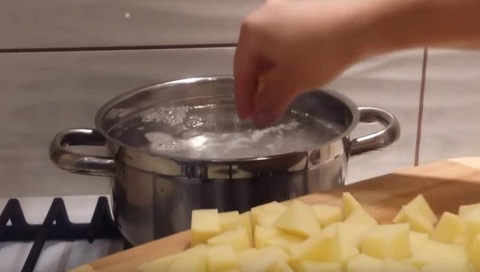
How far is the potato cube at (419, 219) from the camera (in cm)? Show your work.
Endpoints: (401, 209), (433, 226)
True size ≈ 2.9 cm
Size in pixels = √((433 − 401)² + (226 − 209)²) = 36 px
Focal length ≈ 700 px
Depth = focal length × true size ÷ size in pixels = 700 × 2.9 ÷ 36 = 56.4 cm
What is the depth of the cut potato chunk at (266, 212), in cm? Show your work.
Endpoints: (251, 217), (286, 206)
True size ≈ 3.0 cm
Size in pixels = √((286 − 251)² + (217 − 206)²) = 37 px
Depth = focal length × true size ÷ size in pixels = 700 × 3.0 ÷ 37 = 56.8 cm
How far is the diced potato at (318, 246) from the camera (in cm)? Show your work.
Endpoints: (291, 256), (340, 255)
True size ≈ 3.7 cm
Size in pixels = √((340 − 291)² + (256 − 255)²) = 49 px
Depth = focal length × true size ÷ size in pixels = 700 × 3.7 ÷ 49 = 52.9 cm
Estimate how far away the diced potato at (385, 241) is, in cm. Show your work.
Endpoints: (360, 243), (410, 243)
True size ≈ 3.8 cm
Size in pixels = 410 − 360 = 50 px
Depth = focal length × true size ÷ size in pixels = 700 × 3.8 ÷ 50 = 53.2 cm
